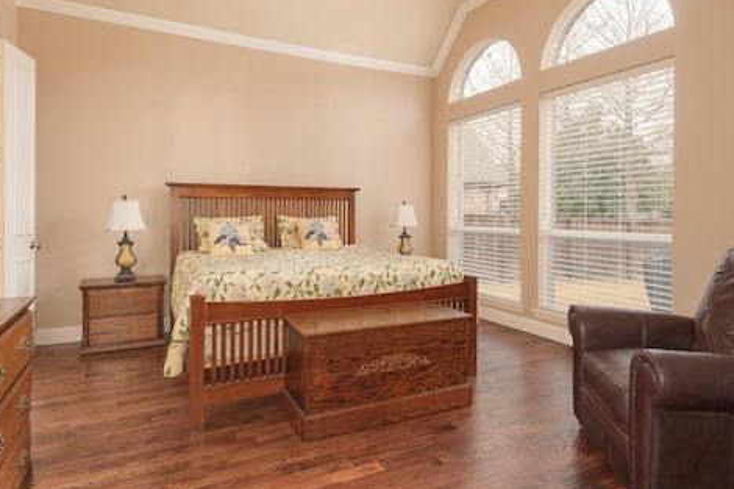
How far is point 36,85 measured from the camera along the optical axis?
3.78m

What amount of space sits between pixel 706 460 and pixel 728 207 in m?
1.94

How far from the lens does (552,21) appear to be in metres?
3.91

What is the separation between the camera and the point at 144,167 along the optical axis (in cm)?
418

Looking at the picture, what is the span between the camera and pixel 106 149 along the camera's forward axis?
13.2 ft

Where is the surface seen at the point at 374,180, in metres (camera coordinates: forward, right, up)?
(5.33, 0.08, 0.78)

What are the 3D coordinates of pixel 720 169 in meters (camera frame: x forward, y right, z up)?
(2.90, 2.30, 0.49)

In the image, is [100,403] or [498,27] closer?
[100,403]

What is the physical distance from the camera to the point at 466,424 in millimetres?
2528

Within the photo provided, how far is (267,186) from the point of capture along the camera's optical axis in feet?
15.0

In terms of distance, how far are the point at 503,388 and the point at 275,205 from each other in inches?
111

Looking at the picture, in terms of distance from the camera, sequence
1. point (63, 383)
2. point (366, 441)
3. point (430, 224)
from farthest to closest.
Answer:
point (430, 224) → point (63, 383) → point (366, 441)

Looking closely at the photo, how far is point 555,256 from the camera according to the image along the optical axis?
415 centimetres

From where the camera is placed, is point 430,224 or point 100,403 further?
point 430,224

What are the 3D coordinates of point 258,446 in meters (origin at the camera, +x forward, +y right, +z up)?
(2.29, -0.54, -1.00)

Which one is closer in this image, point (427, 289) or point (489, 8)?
point (427, 289)

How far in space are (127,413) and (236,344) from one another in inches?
27.2

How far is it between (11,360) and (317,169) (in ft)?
12.1

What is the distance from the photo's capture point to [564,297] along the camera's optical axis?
13.4ft

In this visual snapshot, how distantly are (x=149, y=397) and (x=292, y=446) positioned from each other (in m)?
1.13

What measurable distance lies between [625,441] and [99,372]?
128 inches

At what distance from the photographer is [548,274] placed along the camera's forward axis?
4197 millimetres

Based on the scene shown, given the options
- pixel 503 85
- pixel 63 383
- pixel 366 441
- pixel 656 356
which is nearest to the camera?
pixel 656 356
